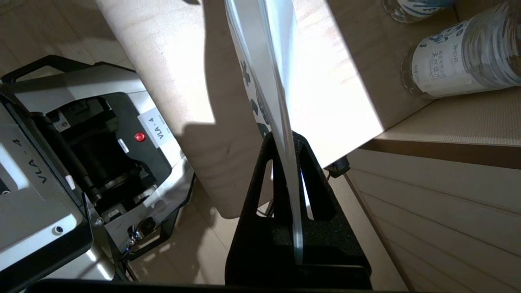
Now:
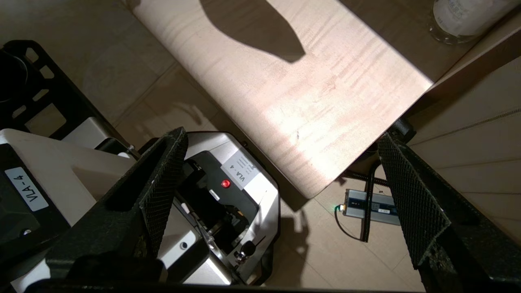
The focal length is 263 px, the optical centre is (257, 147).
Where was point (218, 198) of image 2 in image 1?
[127, 151]
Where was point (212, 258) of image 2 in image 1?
[93, 250]
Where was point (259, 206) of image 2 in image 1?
[172, 168]
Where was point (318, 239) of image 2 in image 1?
hidden
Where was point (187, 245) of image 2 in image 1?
[63, 230]
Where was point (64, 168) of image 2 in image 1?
out of view
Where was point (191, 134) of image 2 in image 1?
[107, 67]
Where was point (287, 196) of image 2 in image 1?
hidden
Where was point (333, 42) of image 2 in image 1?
[302, 47]
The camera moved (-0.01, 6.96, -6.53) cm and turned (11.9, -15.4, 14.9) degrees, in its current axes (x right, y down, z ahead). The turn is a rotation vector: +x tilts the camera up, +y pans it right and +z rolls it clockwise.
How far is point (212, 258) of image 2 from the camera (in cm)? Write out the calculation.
Same point in image 1: (93, 250)
Lens distortion: small
Without the rotation = (93, 250) rotated by (-11.9, 15.4, -14.9) degrees = (203, 335)
Parallax in y = 335 − 258 = 77 px
Pixels from centre = 335 − 147 = 188 px
Depth = (focal length × move down − pixels from centre × move ahead) / parallax = (263 × 6.96 − 188 × (-6.53)) / 77 = (1830.48 − (-1227.64)) / 77 = 3058.12 / 77 = 39.7 cm
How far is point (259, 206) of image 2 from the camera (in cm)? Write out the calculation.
Same point in image 1: (172, 168)
Lens distortion: small
Without the rotation = (172, 168) rotated by (-11.9, 15.4, -14.9) degrees = (258, 235)
Parallax in y = 235 − 206 = 29 px
Pixels from centre = 235 − 147 = 88 px
Depth = (focal length × move down − pixels from centre × move ahead) / parallax = (263 × 6.96 − 88 × (-6.53)) / 29 = (1830.48 − (-574.64)) / 29 = 2405.12 / 29 = 82.9 cm
